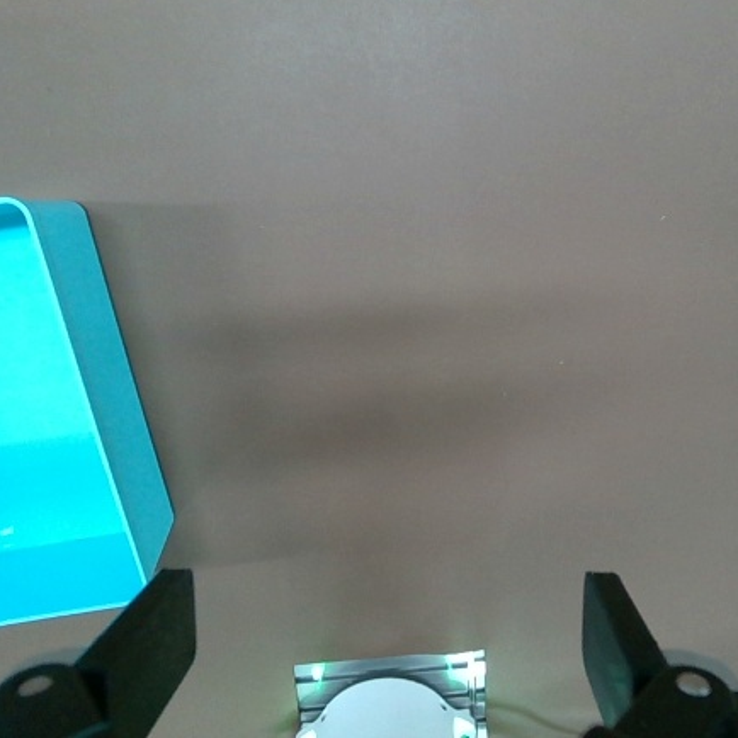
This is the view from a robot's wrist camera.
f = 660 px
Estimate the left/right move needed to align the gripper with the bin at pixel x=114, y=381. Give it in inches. Left by 9.8 inches
